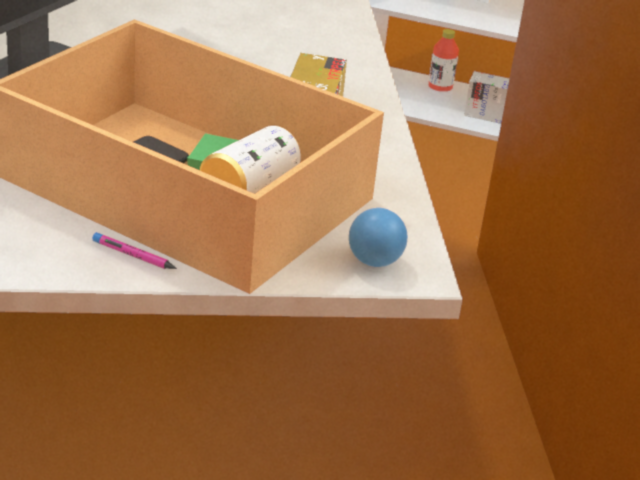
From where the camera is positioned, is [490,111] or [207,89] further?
[490,111]

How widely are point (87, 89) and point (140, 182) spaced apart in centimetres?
27.2

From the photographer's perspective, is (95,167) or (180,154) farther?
(180,154)

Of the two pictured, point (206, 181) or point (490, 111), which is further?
point (490, 111)

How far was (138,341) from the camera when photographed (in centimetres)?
229.5

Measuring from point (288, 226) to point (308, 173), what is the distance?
2.44 inches

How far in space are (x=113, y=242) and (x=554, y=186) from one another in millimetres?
966

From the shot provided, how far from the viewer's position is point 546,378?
7.042ft

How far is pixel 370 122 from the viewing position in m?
1.458

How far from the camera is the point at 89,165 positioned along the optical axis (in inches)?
55.54

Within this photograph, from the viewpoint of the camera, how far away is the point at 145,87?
1.668m

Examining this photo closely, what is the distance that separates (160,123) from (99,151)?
26.8cm

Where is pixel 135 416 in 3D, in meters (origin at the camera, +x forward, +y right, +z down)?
(2.125, -0.312, 0.298)

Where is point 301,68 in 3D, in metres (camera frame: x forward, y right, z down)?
(1.663, -0.024, -0.227)

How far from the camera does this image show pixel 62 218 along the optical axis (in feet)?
4.751

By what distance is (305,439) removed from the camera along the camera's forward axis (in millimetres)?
2115

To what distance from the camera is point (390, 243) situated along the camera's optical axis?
4.534 feet
